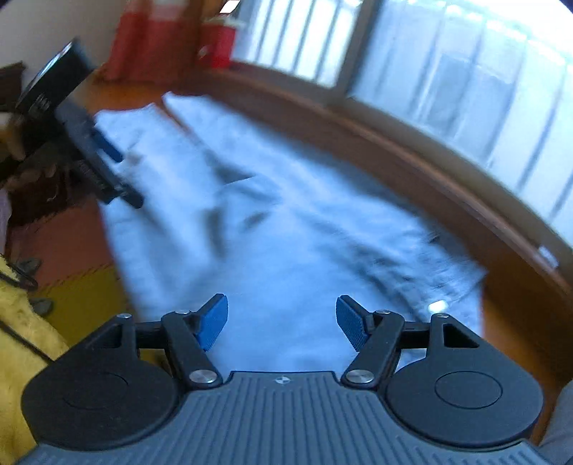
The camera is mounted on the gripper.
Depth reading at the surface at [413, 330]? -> 8.3 centimetres
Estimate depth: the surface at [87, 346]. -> 5.9 centimetres
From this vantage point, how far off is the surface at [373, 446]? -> 3.5 centimetres
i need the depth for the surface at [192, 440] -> 3.5 centimetres
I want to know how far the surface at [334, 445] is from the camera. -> 3.6 centimetres
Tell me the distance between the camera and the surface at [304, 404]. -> 4.7 centimetres
